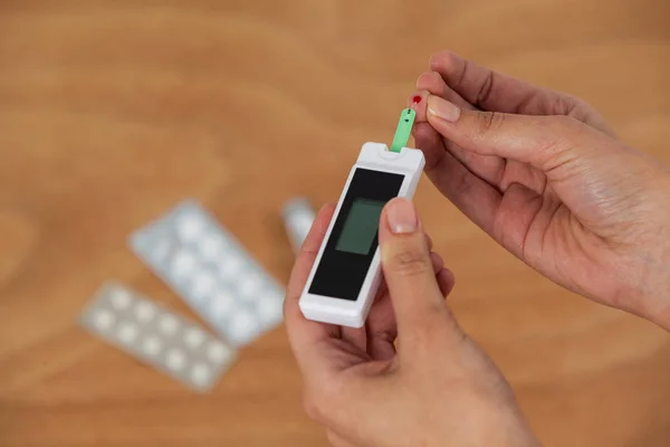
Operator: How far does the dark lcd screen @ [354, 235] extend at its longest? Answer in cm. Number only.
Robot: 5.7
Operator: Quick check: the dark lcd screen @ [354, 235] wider than 0.93 centimetres?
Robot: yes
Operator: What's the range from the camera to the silver blister pack @ [156, 336]? Answer in cm. Number only.
Robot: 53.2
Operator: If you measured the silver blister pack @ [156, 336] with a tape, what would you get along its longest side? Answer in cm. Number only.
Robot: 7.8
Operator: What's the green test strip @ [403, 130]'s width? Answer in cm. Number only.
Robot: 0.7
Operator: From this photo, how wide is the silver blister pack @ [156, 336]? Answer in cm. Number only.
Robot: 3.0
